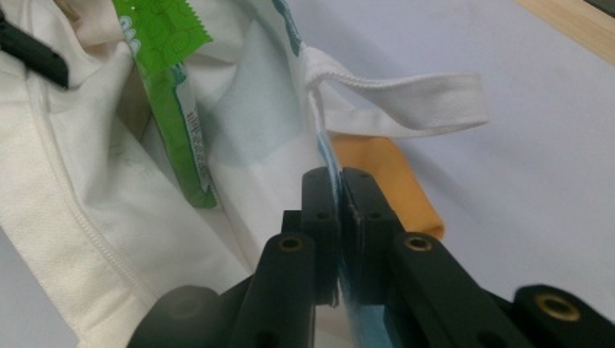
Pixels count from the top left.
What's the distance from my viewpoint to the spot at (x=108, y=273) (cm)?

13.9 centimeters

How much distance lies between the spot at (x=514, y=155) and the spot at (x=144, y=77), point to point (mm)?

238 millimeters

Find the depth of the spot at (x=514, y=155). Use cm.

22.4 centimeters

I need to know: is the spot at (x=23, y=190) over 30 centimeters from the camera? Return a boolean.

false

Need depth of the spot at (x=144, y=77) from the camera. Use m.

0.135 meters

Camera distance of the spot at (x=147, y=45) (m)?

0.133 meters

